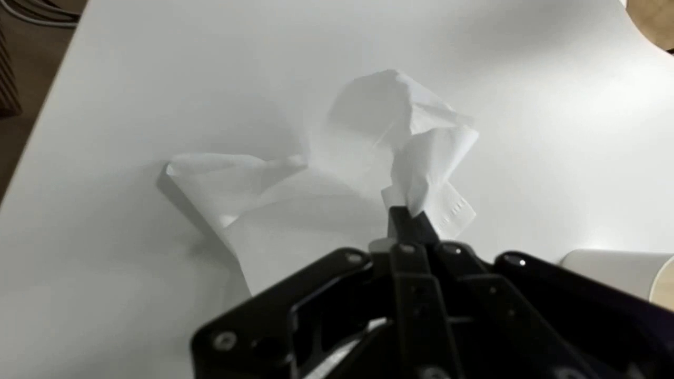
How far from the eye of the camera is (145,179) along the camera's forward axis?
0.328 m

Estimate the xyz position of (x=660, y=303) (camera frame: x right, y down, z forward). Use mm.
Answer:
(303, 106, 365)

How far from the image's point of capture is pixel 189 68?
337mm

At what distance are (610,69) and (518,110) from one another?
12.9 centimetres

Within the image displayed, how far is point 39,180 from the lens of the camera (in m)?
0.311

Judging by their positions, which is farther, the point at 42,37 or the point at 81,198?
the point at 42,37

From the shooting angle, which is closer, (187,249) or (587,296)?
(587,296)

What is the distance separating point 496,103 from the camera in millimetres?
404

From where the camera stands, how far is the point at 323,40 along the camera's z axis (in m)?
0.363

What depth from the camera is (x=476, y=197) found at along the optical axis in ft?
1.309

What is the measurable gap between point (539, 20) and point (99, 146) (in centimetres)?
45.1

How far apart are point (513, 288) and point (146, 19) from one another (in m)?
0.355

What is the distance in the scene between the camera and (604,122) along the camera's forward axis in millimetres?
436

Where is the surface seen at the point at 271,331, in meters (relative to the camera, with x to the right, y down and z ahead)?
(-0.016, 0.032, 0.089)

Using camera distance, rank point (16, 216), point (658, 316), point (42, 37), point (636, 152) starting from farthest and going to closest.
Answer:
point (42, 37) → point (636, 152) → point (16, 216) → point (658, 316)

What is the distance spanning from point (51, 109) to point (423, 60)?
332 millimetres

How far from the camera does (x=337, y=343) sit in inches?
4.60

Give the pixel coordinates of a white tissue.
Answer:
(316, 211)
